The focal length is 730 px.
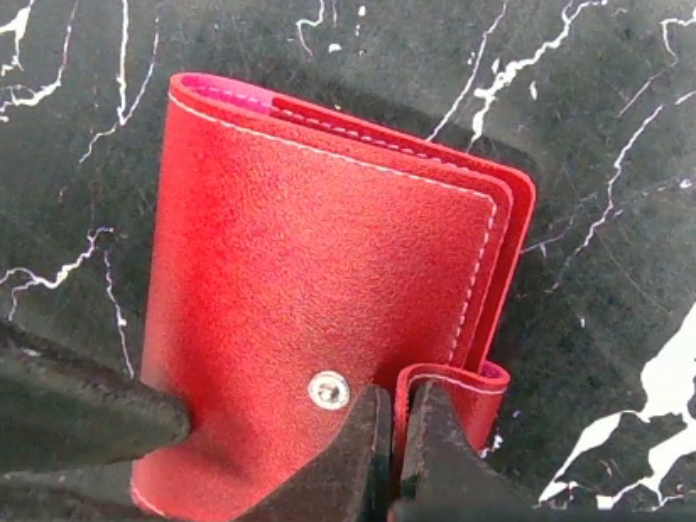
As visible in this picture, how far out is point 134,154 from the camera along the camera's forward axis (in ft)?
0.585

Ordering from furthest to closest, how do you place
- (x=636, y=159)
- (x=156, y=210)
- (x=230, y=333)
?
(x=156, y=210)
(x=230, y=333)
(x=636, y=159)

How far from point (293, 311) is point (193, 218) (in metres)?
0.028

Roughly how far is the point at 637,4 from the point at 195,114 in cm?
8.4

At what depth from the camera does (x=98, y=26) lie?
0.567ft

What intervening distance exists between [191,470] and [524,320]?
0.085 metres

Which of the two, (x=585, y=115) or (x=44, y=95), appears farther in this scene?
(x=44, y=95)

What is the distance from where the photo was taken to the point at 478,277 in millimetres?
137

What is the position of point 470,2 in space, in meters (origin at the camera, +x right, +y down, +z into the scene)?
(0.023, -0.048, 0.138)

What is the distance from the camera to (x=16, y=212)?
198 millimetres

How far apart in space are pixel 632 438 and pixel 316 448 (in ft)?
0.224

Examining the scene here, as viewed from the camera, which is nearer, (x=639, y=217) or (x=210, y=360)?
(x=639, y=217)

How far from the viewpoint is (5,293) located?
8.17 inches

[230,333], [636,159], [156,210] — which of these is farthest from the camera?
[156,210]

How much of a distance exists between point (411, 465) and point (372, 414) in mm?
25

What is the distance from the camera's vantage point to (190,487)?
0.176 metres

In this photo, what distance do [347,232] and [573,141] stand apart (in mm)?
46

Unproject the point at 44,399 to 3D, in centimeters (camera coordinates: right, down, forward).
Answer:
(-5.7, 2.7, 14.6)

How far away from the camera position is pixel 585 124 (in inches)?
5.30

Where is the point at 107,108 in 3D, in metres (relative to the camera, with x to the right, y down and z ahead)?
(-0.054, -0.034, 0.178)

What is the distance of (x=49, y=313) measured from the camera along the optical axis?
203 millimetres

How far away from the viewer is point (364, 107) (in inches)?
5.98

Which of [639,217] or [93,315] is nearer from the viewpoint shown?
[639,217]
